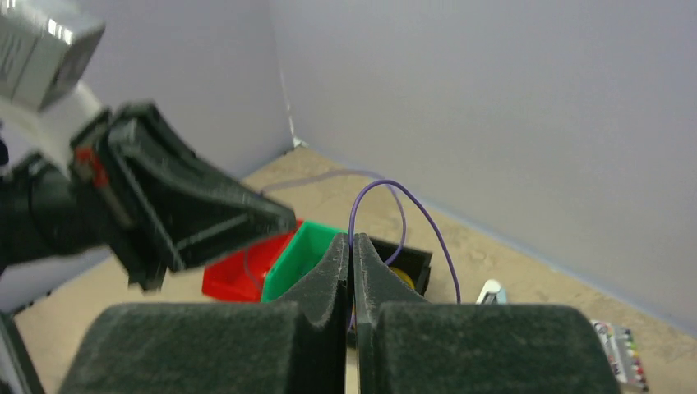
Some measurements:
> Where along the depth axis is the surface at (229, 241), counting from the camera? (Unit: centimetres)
Around 24 centimetres.
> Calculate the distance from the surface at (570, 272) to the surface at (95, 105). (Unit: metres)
About 0.72 metres.
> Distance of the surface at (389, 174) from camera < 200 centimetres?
yes
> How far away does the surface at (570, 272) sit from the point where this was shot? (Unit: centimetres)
Roughly 64 centimetres from the viewpoint.
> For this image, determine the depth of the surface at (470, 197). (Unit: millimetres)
Its depth is about 713 millimetres.
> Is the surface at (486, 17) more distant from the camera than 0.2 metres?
yes
